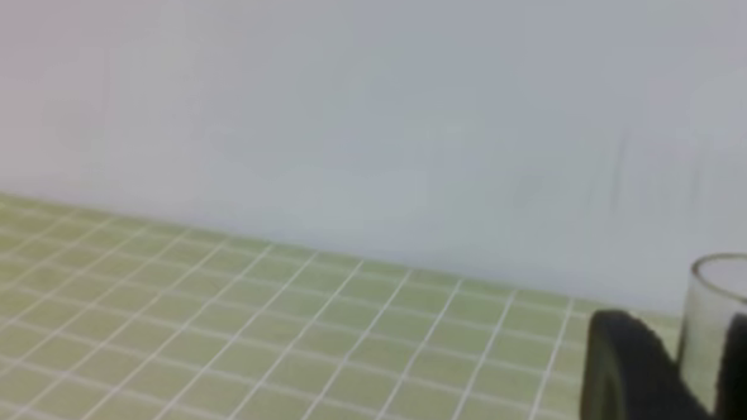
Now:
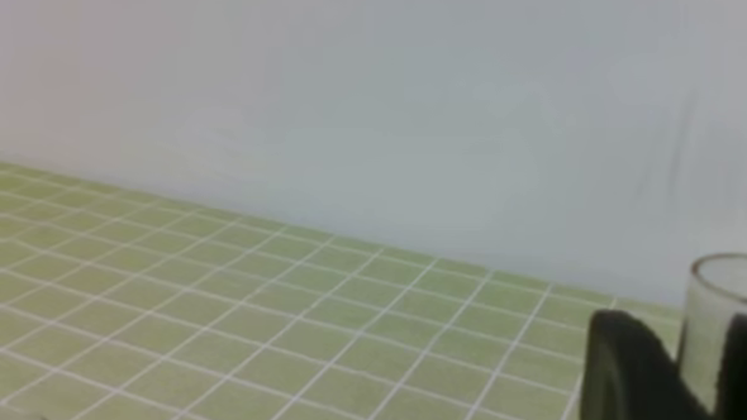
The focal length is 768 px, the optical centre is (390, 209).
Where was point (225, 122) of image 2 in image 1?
[202, 152]
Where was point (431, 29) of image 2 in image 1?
[387, 67]
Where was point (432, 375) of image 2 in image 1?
[410, 400]
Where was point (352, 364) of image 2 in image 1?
[339, 396]
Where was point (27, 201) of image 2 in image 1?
[22, 238]
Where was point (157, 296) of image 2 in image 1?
[157, 337]
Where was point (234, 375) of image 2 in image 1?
[235, 417]
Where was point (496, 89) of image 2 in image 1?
[452, 119]
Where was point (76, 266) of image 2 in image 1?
[79, 310]
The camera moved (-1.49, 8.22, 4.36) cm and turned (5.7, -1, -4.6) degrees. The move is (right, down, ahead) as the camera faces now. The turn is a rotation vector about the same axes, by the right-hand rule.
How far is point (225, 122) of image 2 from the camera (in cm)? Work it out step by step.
In image 1: (202, 152)
Lens distortion: small
Corrected for the turn = (202, 152) rotated by (-5.7, 1, 4.6) degrees = (219, 214)
Parallax in y = 214 - 122 = 92 px
Pixels from centre = 214 - 209 = 5 px
Depth = (focal length * move down - pixels from centre * move ahead) / parallax = (768 * 8.22 - 5 * 4.36) / 92 = (6312.96 - 21.8) / 92 = 6291.16 / 92 = 68.4 cm
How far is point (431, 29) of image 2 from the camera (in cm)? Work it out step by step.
In image 1: (387, 67)
Lens distortion: small
Corrected for the turn = (387, 67) rotated by (-5.7, 1, 4.6) degrees = (409, 145)
Parallax in y = 145 - 29 = 116 px
Pixels from centre = 145 - 209 = -64 px
Depth = (focal length * move down - pixels from centre * move ahead) / parallax = (768 * 8.22 - (-64) * 4.36) / 116 = (6312.96 - (-279.04)) / 116 = 6592 / 116 = 56.8 cm
